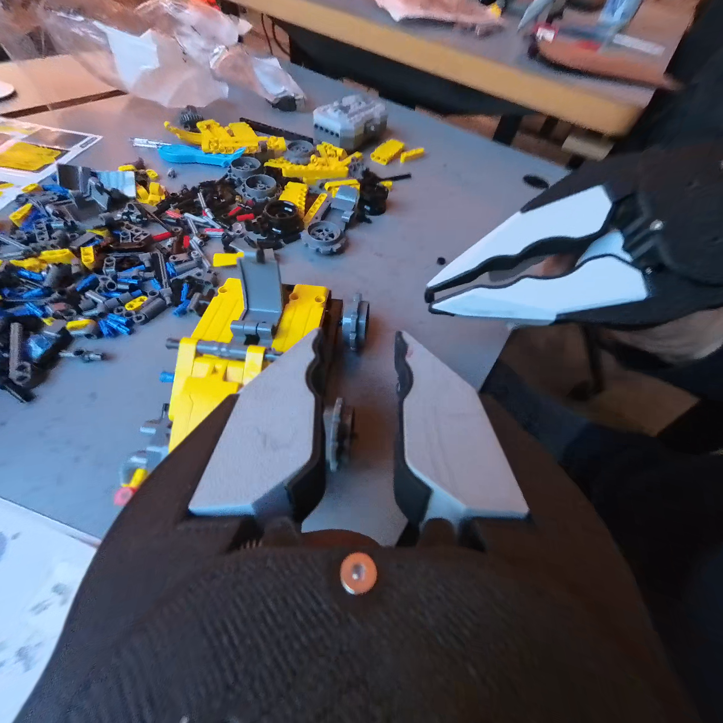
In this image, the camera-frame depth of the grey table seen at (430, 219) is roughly 0.33 m.
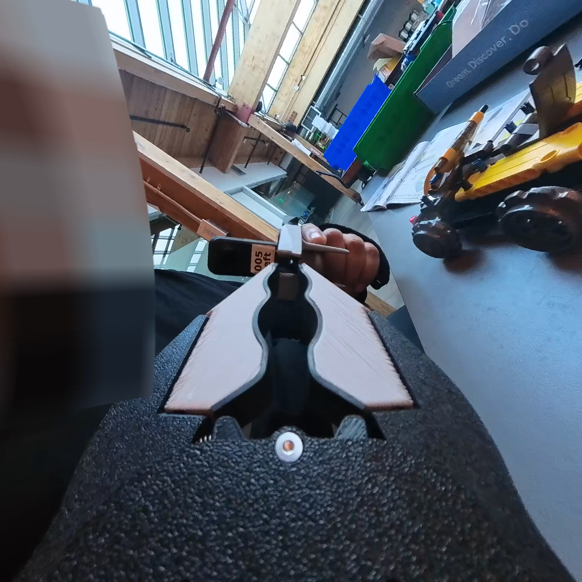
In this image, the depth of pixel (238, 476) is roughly 0.05 m.
